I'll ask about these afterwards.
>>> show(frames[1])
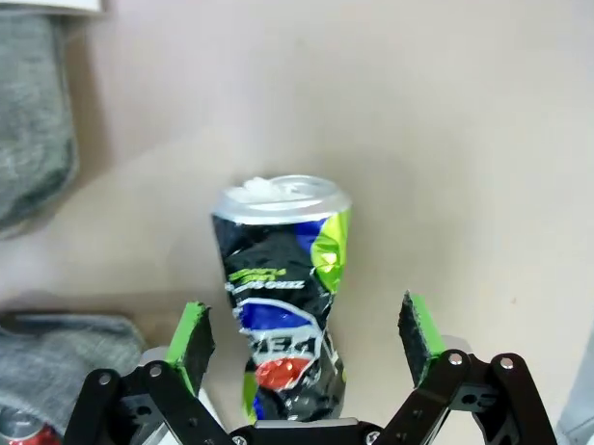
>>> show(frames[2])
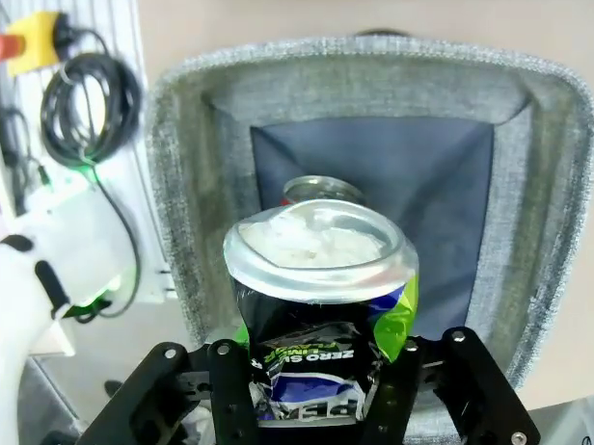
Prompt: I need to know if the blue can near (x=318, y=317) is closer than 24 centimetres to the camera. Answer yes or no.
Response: Yes

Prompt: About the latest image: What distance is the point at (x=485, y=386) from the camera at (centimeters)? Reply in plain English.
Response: 8.1 centimetres from the camera.

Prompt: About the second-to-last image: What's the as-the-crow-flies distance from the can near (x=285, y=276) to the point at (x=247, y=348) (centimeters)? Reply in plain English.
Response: 9.1 centimetres or so.

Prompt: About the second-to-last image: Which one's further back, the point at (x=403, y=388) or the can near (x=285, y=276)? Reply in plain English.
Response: the point at (x=403, y=388)

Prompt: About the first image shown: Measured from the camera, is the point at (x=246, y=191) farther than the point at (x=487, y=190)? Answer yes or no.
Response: No

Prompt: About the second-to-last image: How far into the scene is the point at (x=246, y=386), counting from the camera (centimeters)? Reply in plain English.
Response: Roughly 17.4 centimetres from the viewpoint.

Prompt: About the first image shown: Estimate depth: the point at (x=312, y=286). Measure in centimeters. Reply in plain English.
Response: Roughly 13.5 centimetres.

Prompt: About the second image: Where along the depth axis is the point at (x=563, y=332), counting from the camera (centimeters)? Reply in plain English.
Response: Roughly 26.5 centimetres from the viewpoint.

